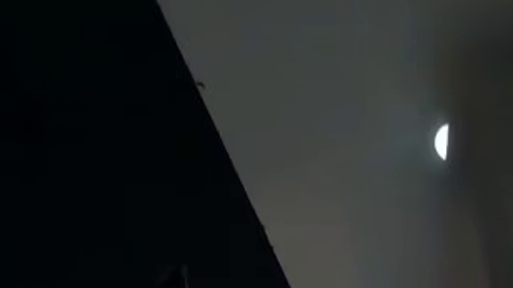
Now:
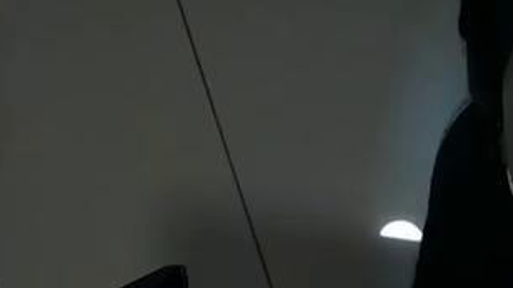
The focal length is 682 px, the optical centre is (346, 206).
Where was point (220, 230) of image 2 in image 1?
[503, 39]
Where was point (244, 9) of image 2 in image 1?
out of view
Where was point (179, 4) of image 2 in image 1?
out of view
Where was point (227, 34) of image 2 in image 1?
out of view
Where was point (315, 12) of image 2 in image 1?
out of view
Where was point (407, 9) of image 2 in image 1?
out of view
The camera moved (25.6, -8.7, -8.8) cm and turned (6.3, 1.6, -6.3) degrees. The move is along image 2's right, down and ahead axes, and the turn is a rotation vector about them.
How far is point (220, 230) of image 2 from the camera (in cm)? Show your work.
Match in image 1: (503, 39)
Lens distortion: small
Corrected for the turn = (503, 39) rotated by (-6.3, -1.6, 6.3) degrees = (493, 134)
Parallax in x = 493 - 220 = 273 px
Pixels from centre = 493 - 346 = 147 px
Depth = (focal length * move right - pixels from centre * move ahead) / parallax = (682 * 25.6 - 147 * (-8.8)) / 273 = (17459.2 - (-1293.6)) / 273 = 18752.8 / 273 = 68.7 cm
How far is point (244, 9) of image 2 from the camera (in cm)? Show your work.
Match in image 1: out of view, so can't triangulate
Depth: about 60.1 cm
